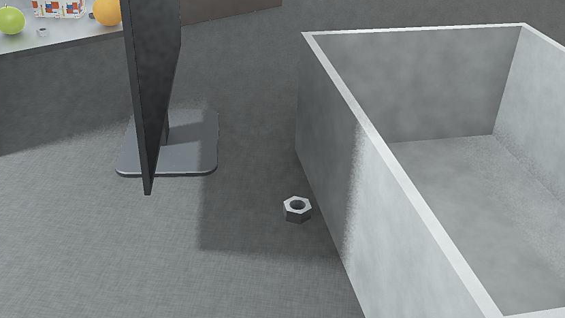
Q1. How long would a straight line from the surface at [498, 89] to the surface at [84, 296] be?
(A) 0.774 meters (B) 1.392 meters (C) 0.430 meters (D) 2.504 meters
A1. A

Q2. How long would a straight line from the monitor at pixel [153, 91] to the nut at pixel [297, 210] be?
(A) 0.268 meters (B) 0.465 meters
A2. A

Q3. How long would a straight line from the surface at [554, 29] to the surface at [111, 169] be?
(A) 0.671 meters (B) 2.579 meters (C) 5.058 meters (D) 1.315 meters
A3. D

Q4. How long would a straight line from the surface at [229, 182] to the surface at [352, 115] be?
(A) 1.188 meters (B) 0.160 meters (C) 0.609 meters (D) 0.312 meters
A4. D

Q5. Can you tell if the nut at pixel [297, 210] is closer to the camera than the surface at [554, 29]?
(A) No (B) Yes
A5. B

Q6. Does the monitor at pixel [153, 91] sit beyond the 1 meter mark from the camera?
(A) No (B) Yes
A6. A

Q7. How far away does the surface at [488, 138] sit from the point where this was shot?
(A) 0.725 meters (B) 1.046 meters
A7. B

